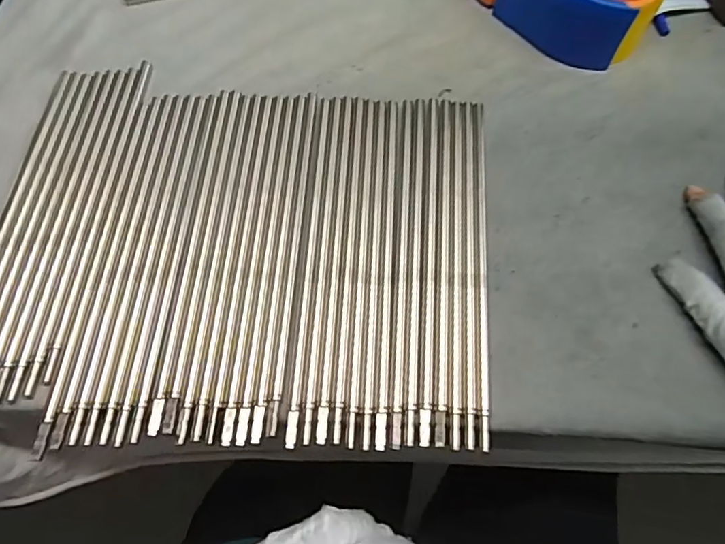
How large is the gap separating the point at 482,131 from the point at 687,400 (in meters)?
0.21

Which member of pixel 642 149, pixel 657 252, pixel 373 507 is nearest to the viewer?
pixel 657 252

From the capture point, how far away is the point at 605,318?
1.070ft

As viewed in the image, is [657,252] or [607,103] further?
[607,103]

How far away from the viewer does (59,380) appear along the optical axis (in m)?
0.31

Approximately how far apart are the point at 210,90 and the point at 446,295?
0.23 m

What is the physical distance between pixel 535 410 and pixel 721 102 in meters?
0.28

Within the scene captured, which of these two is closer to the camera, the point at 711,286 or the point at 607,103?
the point at 711,286

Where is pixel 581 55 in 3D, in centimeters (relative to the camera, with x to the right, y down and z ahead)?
(16.7, -16.5, 39.9)

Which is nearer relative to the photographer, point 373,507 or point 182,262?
point 182,262

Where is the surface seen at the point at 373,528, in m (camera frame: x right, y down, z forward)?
(0.005, 0.119, 0.262)

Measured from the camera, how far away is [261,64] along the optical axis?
0.42 metres

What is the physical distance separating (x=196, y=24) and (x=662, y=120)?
1.226ft

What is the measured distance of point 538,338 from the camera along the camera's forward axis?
0.32 metres

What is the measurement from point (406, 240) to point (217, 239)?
4.66 inches

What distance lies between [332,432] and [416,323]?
3.00 inches

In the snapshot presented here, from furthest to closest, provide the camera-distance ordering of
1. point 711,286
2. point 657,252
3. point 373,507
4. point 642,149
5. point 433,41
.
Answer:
point 373,507, point 433,41, point 642,149, point 657,252, point 711,286

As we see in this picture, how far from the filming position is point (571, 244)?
13.62 inches

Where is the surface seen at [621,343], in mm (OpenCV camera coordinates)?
(153, 42, 318)

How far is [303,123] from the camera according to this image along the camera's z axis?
38.5cm

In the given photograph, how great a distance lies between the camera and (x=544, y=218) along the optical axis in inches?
13.92

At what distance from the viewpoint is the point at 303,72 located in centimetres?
41.1

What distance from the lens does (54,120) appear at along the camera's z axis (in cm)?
38.6
